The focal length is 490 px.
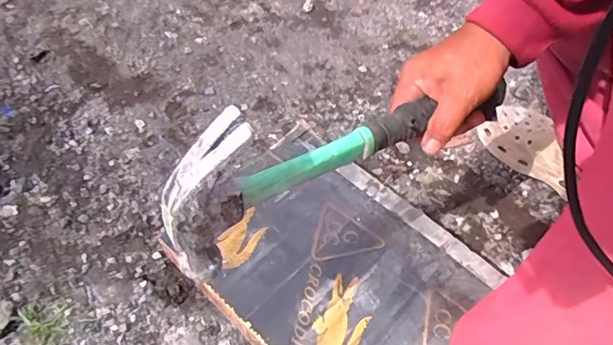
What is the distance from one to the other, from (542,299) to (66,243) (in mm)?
570

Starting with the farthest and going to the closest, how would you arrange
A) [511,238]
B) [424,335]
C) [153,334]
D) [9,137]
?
1. [9,137]
2. [511,238]
3. [153,334]
4. [424,335]

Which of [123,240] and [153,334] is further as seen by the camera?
[123,240]

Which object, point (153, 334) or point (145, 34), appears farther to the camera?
point (145, 34)

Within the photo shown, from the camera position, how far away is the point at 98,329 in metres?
0.587

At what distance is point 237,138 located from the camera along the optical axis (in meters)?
0.289

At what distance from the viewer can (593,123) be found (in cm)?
57.6

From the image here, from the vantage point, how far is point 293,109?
30.84 inches

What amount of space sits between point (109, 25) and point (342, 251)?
588 mm

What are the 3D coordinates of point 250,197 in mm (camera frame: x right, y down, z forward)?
(-39, 17, 339)

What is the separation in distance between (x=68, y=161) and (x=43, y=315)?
0.744 ft

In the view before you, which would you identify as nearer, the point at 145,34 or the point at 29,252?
the point at 29,252

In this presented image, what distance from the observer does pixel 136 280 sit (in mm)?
625

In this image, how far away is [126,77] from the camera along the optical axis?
805 mm

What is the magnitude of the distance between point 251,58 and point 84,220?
37.6 cm

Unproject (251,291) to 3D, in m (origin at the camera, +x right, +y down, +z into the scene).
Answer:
(-0.063, 0.135, 0.555)

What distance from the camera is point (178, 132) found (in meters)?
0.756

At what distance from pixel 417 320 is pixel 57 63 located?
688mm

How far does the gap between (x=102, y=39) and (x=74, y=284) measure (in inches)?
17.07

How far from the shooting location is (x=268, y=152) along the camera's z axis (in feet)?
2.163

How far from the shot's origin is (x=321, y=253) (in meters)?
0.585

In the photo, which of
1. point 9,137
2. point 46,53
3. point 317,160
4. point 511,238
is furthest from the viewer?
point 46,53

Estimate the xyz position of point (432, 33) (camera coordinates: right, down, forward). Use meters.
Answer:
(0.231, -0.255, 0.885)
